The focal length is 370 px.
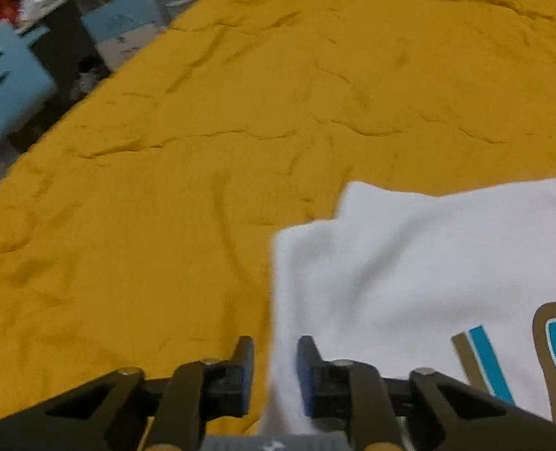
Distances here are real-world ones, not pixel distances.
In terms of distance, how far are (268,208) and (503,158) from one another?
20.7 cm

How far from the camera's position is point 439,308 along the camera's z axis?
172mm

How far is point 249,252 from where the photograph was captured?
27.9 cm

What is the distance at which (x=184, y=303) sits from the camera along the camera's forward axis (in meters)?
0.26

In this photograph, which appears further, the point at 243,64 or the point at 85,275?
the point at 243,64

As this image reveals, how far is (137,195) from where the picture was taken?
365 mm

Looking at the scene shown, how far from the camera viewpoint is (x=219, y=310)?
25.2 centimetres

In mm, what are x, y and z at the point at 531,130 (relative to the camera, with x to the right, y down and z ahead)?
(238, -95, 287)

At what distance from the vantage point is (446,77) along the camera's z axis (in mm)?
370

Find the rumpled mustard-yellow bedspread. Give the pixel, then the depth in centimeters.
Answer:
[229,130], 39.7 centimeters

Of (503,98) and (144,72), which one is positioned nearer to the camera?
(503,98)

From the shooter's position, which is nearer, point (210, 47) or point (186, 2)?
point (210, 47)

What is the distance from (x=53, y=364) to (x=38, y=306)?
2.84 inches

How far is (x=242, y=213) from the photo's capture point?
0.31 m

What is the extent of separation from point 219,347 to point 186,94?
0.38 meters

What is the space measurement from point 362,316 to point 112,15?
66.93 inches

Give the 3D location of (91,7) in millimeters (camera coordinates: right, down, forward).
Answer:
(-835, -1012, 1335)

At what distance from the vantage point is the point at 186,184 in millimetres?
353
